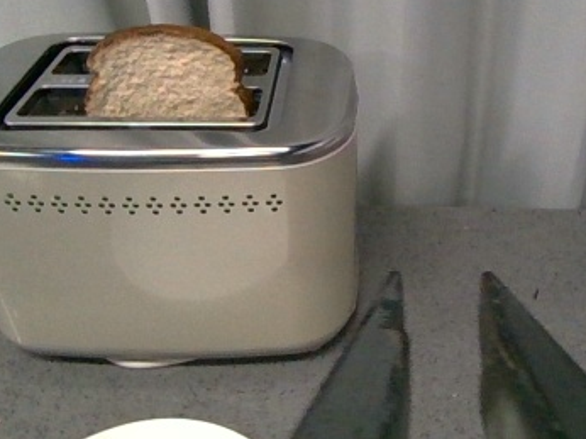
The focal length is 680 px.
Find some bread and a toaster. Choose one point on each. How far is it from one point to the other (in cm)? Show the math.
Bread: pixel (156, 72), depth ≈ 39.7 cm
Toaster: pixel (141, 241), depth ≈ 39.1 cm
Difference in the image plane ≈ 9.9 cm
Depth difference = 39.7 − 39.1 = 0.6 cm
Straight-line distance = √(difference in the image plane² + depth difference²) = √(9.9² + 0.6²) = 9.9 cm
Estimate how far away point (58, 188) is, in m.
0.371
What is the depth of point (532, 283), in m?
0.533
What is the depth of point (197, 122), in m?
0.384
